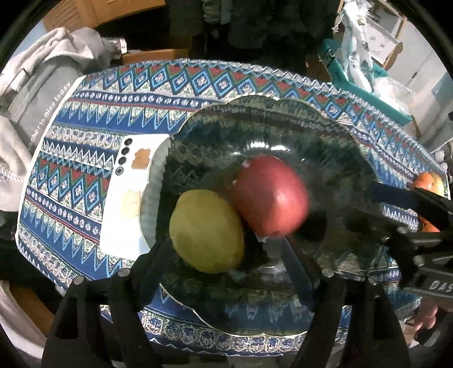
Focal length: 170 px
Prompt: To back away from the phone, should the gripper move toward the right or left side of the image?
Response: Right

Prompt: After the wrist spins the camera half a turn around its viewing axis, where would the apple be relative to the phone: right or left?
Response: Left

